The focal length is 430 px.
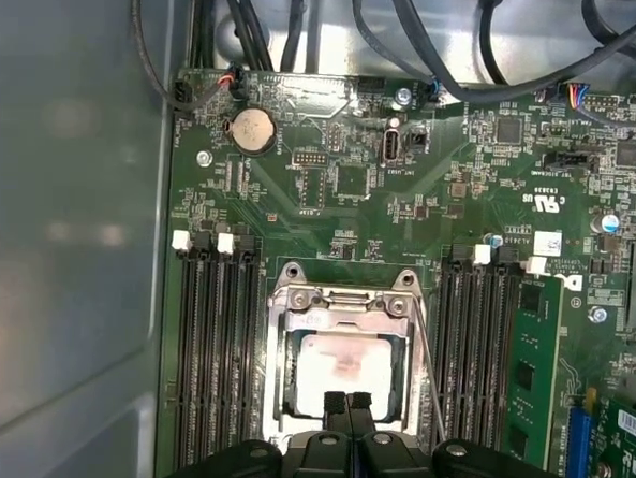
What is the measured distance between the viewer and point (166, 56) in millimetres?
201

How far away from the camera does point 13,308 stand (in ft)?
0.376

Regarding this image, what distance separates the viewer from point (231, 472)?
9.6 centimetres

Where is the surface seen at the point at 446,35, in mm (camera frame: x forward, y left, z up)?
(217, -66, 104)

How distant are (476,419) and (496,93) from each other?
6.04 inches

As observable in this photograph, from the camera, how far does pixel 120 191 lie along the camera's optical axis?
6.64 inches

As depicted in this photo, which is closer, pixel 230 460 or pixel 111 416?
pixel 230 460

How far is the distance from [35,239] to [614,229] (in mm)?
229

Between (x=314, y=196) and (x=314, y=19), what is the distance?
0.094 meters

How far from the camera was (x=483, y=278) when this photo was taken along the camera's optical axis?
0.199 meters

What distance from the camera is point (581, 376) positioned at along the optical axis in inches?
7.93

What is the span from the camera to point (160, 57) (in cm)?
19.6

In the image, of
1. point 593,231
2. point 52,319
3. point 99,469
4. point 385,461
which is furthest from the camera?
point 593,231

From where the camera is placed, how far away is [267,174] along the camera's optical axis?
0.207 metres

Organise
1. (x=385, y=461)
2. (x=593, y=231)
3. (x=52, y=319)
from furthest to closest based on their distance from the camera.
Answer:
1. (x=593, y=231)
2. (x=52, y=319)
3. (x=385, y=461)

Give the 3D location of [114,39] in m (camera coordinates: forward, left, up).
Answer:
(0.157, 0.075, 0.073)

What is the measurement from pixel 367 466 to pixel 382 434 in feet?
0.044

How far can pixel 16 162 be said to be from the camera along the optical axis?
0.369 feet

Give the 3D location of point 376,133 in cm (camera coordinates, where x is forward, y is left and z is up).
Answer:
(20.6, -2.9, 5.1)

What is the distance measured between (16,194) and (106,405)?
0.307 ft

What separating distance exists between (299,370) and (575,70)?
187 millimetres

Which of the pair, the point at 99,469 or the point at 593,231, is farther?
the point at 593,231
